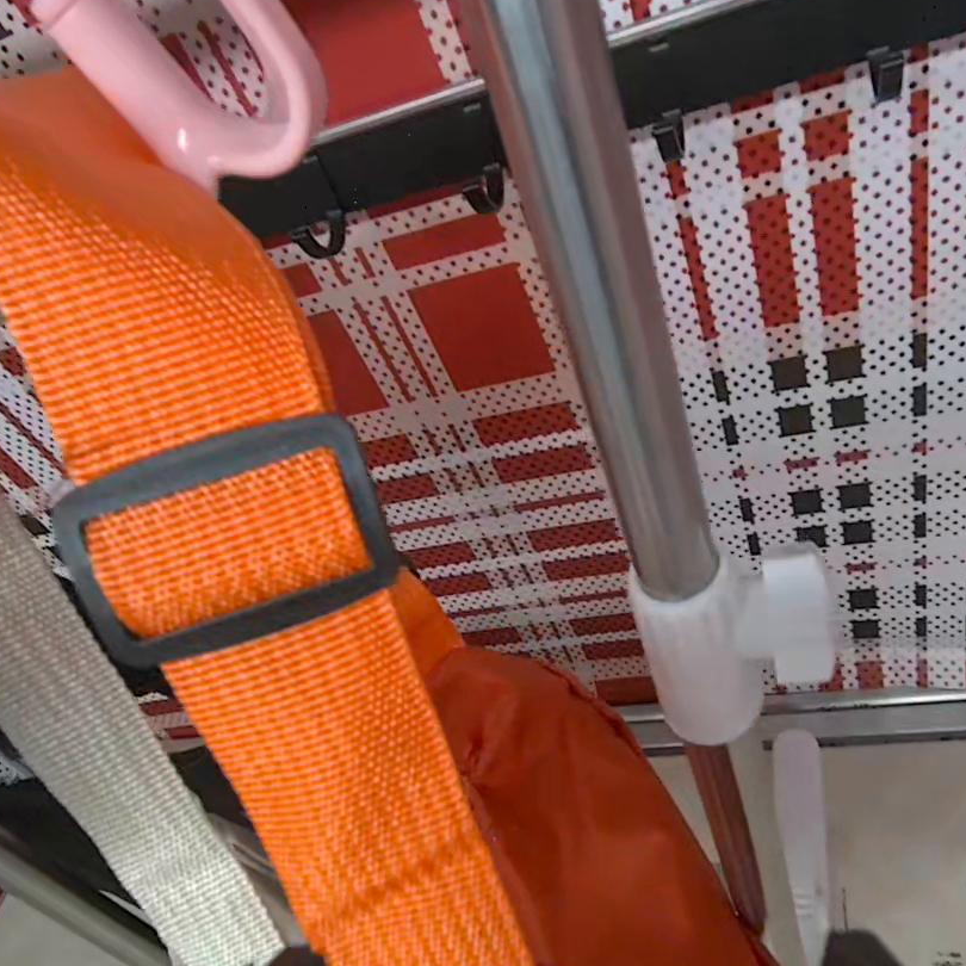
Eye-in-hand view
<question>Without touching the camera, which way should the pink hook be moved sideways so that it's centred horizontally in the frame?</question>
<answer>Right</answer>
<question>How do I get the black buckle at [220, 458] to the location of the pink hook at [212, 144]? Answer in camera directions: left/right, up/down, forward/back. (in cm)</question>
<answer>0.7 cm left / 5.4 cm up / 1.4 cm forward</answer>
